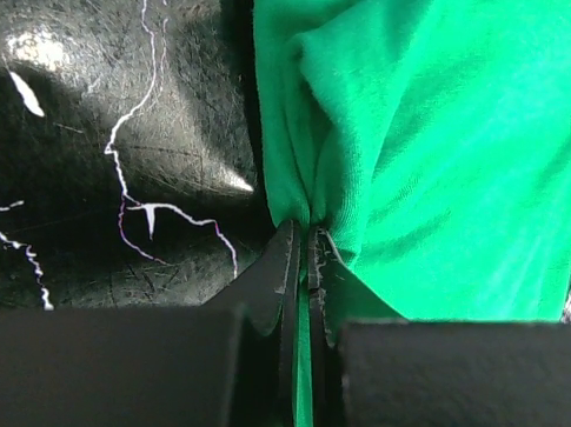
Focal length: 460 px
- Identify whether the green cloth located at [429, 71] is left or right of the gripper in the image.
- Should be right.
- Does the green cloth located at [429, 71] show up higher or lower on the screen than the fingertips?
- In the picture, the green cloth located at [429, 71] appears higher than the fingertips.
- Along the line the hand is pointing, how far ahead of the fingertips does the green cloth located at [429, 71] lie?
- Around 40 millimetres to go.
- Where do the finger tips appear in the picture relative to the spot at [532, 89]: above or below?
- The finger tips appear below the spot at [532, 89] in the picture.
